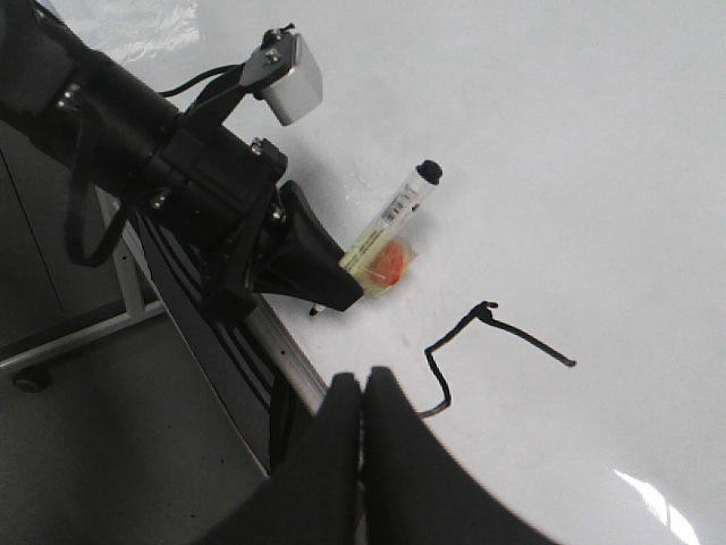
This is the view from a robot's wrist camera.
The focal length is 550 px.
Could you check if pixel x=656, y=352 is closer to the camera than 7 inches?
no
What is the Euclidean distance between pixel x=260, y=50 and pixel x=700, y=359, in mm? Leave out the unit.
262
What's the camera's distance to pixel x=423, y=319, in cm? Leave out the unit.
34.9
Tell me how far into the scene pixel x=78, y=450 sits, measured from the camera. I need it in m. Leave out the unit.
1.243
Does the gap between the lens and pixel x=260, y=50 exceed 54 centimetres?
no
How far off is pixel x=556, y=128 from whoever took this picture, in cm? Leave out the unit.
31.9
